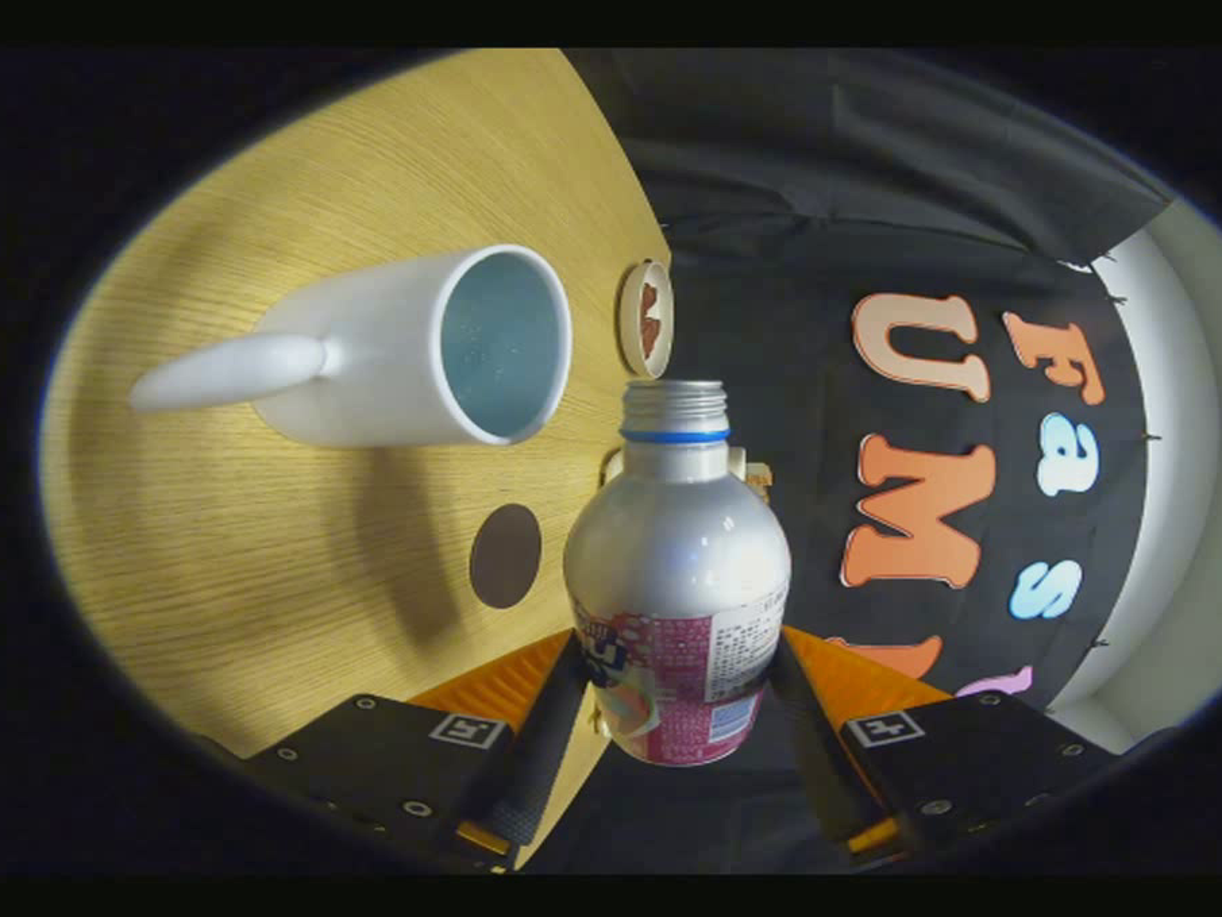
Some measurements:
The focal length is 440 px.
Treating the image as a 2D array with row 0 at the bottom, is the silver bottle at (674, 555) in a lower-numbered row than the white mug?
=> yes
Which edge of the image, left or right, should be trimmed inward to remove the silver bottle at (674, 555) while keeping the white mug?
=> right
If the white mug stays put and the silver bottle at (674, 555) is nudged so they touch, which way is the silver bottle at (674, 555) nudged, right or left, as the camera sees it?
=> left
